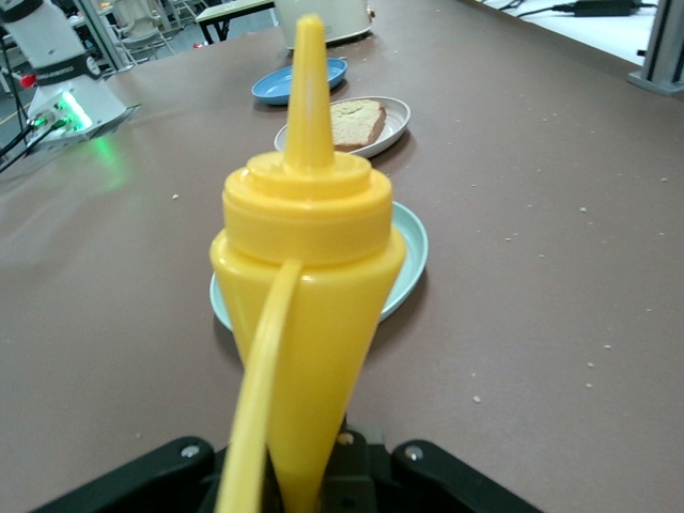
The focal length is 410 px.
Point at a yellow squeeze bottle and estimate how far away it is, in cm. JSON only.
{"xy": [307, 208], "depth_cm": 7.1}
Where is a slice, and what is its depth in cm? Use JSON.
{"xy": [357, 120], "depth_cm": 60.0}
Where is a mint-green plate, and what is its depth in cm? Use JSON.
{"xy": [404, 219], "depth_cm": 39.6}
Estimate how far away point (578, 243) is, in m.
0.351
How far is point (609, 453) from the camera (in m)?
0.225
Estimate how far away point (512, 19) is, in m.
0.914
